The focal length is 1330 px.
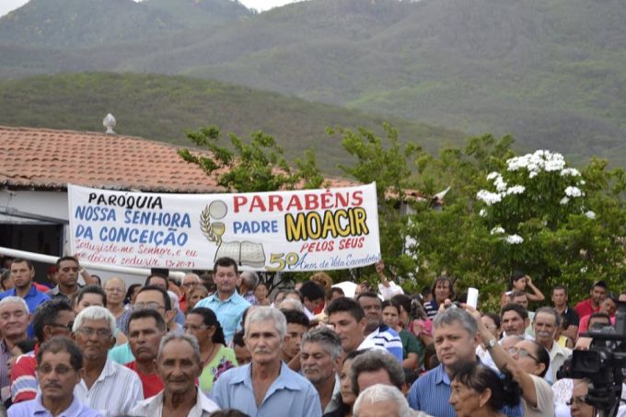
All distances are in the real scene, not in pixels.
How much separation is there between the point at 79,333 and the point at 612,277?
1317 cm

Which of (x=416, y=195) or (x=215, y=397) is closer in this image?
(x=215, y=397)

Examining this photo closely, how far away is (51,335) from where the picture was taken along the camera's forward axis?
368 inches

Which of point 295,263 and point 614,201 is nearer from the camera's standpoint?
point 295,263

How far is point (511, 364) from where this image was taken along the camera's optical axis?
7.66m

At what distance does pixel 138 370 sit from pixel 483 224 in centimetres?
1305

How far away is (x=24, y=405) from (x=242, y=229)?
32.3ft

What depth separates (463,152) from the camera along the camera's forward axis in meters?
60.8

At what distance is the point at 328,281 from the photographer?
15664 millimetres

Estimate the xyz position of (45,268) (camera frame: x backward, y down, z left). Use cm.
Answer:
(-2719, 122, 546)

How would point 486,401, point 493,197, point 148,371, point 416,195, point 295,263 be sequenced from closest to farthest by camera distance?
point 486,401 → point 148,371 → point 295,263 → point 493,197 → point 416,195

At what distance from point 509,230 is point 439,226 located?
4.96 ft

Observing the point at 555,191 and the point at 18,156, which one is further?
the point at 18,156

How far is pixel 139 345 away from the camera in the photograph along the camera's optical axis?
886 centimetres

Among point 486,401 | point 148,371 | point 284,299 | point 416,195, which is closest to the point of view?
point 486,401

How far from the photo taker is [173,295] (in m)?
12.0

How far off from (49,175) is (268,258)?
8.53 m

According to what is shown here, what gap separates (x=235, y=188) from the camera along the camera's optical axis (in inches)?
960

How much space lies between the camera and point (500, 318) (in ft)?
39.9

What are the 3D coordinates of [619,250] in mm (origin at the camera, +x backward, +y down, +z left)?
(-20766, 661, -4775)

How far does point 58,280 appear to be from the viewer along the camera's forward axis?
13.5 m

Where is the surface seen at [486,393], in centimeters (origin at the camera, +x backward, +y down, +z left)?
(-710, 99, -93)

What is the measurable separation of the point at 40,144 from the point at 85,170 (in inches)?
101
